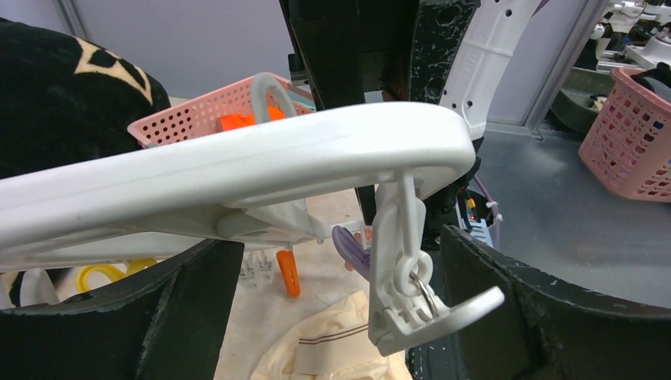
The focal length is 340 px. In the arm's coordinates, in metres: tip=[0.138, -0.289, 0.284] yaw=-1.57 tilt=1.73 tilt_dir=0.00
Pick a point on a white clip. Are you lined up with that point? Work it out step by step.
White clip: pixel (411, 318)
Going straight down, the gripper lands: below the image
Error right in the image ≈ 0.018 m
Error up in the image ≈ -0.054 m (measured in the arm's xy plane; from this camera angle, the point appears above the landing spot)
Image right, in the arm's axes = (cos(yaw), sin(yaw)) = (cos(-1.57), sin(-1.57)) = (0.001, -1.000)
Image up, in the arm's axes = (-sin(yaw), cos(yaw)) = (1.000, 0.001)
Move = error right × image right + error up × image up = 0.018 × (0.001, -1.000) + (-0.054) × (1.000, 0.001) = (-0.054, -0.018) m
Target = tip + move = (0.138, -0.289) + (-0.054, -0.018) = (0.084, -0.307) m
Length of the move = √((-0.054)² + (-0.018)²) = 0.057 m
Lined up (within 0.02 m)? 0.057 ≥ 0.02, so no
